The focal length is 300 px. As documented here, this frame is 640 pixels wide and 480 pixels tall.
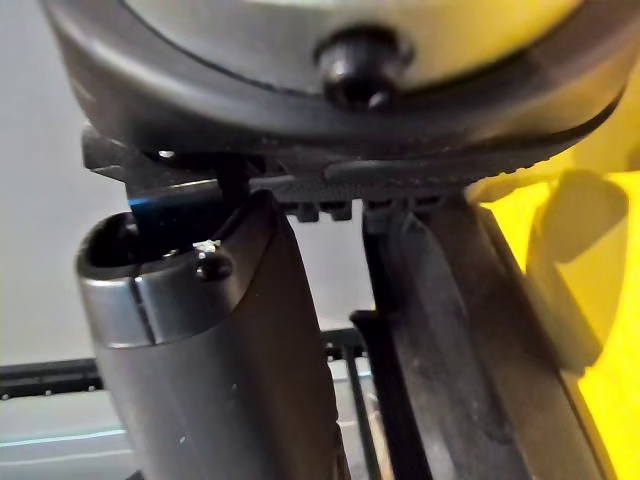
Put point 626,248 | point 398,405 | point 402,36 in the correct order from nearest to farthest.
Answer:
point 402,36 → point 626,248 → point 398,405

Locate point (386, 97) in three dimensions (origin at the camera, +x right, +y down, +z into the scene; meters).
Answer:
(0.010, -0.024, 0.050)

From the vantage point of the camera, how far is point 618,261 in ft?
0.318

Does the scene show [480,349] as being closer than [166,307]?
No

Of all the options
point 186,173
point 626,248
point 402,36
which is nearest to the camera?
point 402,36

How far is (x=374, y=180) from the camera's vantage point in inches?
2.90

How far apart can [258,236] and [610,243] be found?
0.114 m

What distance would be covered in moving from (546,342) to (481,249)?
0.132ft

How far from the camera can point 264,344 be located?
6.4 cm

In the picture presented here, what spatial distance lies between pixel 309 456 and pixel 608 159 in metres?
0.128

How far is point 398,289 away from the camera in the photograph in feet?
0.471

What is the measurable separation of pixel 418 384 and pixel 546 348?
0.181ft

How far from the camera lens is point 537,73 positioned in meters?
0.050

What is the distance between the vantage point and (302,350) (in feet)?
0.255

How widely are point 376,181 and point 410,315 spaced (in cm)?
8.6

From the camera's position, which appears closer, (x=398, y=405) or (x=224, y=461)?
(x=224, y=461)

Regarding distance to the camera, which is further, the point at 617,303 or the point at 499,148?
the point at 617,303

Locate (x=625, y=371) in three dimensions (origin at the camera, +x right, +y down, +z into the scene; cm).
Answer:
(9.7, 4.1, 9.6)

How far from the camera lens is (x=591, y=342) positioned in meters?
0.101

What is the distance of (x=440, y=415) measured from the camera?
0.129 meters

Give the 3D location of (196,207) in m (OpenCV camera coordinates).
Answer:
(-0.028, -0.008, 0.065)

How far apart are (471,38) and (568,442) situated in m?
0.126

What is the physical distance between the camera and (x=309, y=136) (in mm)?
54
